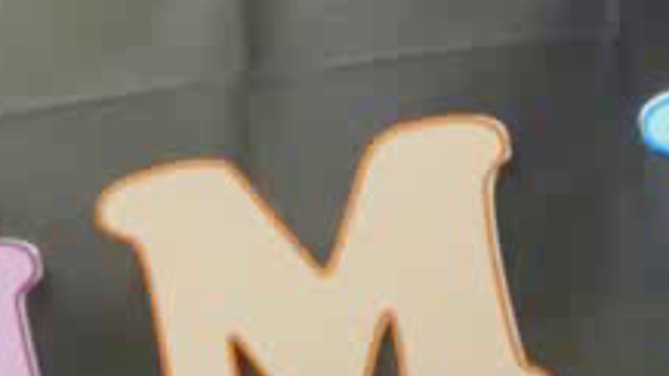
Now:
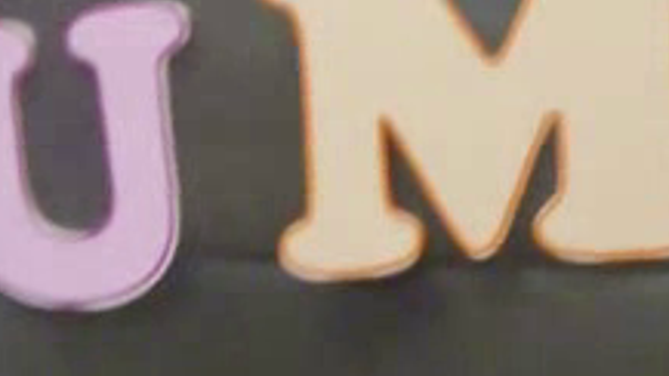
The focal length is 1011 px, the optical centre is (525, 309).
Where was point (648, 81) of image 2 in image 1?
[470, 273]
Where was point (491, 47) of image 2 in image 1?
[322, 259]
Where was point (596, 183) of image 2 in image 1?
[435, 372]
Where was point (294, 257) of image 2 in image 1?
out of view
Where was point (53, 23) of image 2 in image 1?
out of view
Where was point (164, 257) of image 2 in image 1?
out of view
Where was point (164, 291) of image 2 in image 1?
out of view
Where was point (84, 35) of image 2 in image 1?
out of view
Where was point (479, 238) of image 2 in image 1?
out of view
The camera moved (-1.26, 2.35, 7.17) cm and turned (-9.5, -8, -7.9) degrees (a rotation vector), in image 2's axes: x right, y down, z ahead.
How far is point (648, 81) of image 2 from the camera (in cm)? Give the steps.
Match in image 1: (470, 273)
Lens distortion: too large to triangulate
Depth ≈ 76.5 cm
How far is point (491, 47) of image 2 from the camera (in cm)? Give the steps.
Match in image 1: (322, 259)
Lens distortion: too large to triangulate
Depth ≈ 77.2 cm
